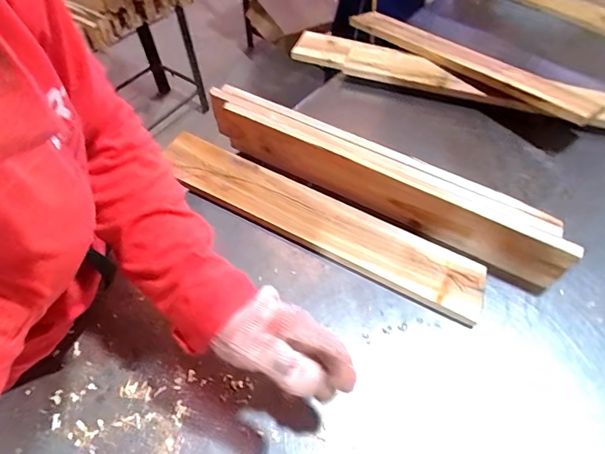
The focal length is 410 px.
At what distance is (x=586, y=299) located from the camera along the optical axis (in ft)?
1.604

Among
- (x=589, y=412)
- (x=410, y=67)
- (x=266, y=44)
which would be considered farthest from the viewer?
(x=266, y=44)

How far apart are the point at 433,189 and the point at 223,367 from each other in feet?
1.057

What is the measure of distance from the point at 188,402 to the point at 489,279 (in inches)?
15.11

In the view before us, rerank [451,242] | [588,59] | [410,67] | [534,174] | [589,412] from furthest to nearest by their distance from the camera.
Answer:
[588,59]
[410,67]
[534,174]
[451,242]
[589,412]

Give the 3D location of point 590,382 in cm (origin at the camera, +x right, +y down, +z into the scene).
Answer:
(31.9, 17.2, 44.1)

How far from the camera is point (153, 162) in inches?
14.55

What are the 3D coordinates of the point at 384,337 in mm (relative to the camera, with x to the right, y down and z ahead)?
(97, 129, 480)

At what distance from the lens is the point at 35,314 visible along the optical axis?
242 mm

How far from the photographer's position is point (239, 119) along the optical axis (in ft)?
2.002

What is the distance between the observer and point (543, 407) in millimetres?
434

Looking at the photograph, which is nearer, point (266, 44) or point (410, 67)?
point (410, 67)

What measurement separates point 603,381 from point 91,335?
57.7 cm

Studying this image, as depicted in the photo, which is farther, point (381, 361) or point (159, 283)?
point (381, 361)

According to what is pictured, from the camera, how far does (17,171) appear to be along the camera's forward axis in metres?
0.213

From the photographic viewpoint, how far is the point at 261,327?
32.7 cm

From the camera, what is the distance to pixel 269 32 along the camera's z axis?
6.399 ft

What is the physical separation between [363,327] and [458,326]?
113 mm

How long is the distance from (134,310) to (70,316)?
0.260ft

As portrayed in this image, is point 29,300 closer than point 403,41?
Yes

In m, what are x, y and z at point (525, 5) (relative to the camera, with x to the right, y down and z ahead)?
(0.489, -0.486, 0.882)

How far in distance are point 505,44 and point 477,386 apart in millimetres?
715

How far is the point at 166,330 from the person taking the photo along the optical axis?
49.5 cm
